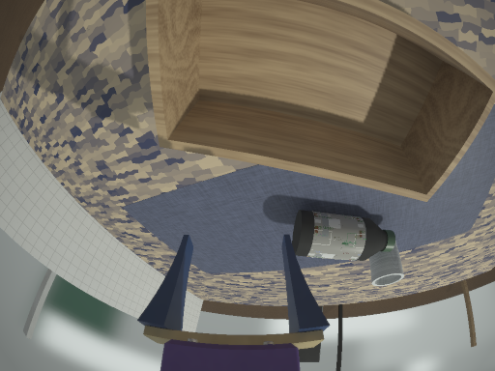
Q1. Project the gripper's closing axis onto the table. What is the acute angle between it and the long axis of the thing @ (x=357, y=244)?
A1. 3°

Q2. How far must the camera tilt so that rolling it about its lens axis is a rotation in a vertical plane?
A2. 44°

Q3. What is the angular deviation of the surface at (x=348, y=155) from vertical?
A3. 0°

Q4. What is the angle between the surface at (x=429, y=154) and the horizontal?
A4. 90°

